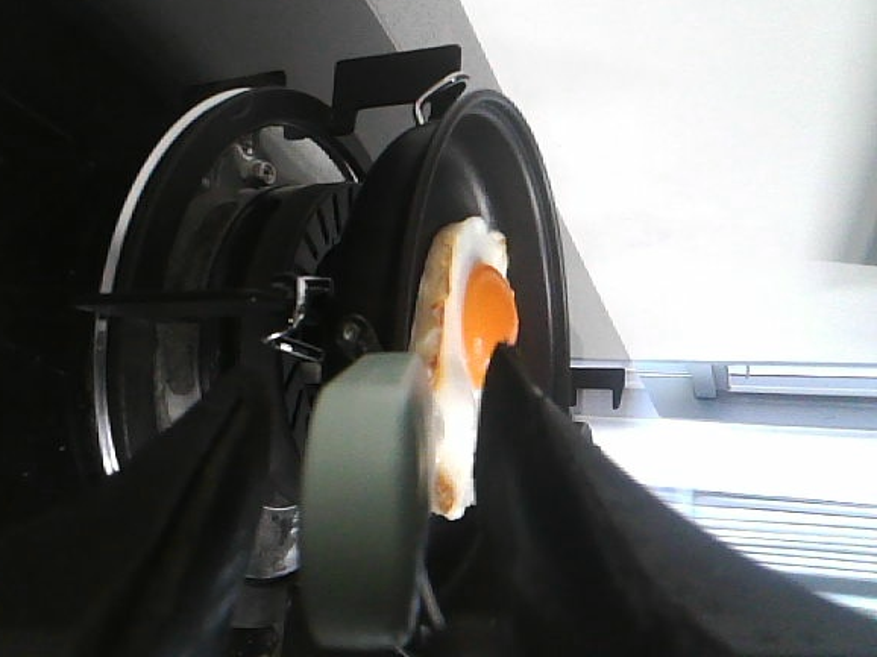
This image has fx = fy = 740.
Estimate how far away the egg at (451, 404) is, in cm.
25.2
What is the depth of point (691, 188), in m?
0.682
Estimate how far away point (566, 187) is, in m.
0.710
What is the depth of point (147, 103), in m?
0.225
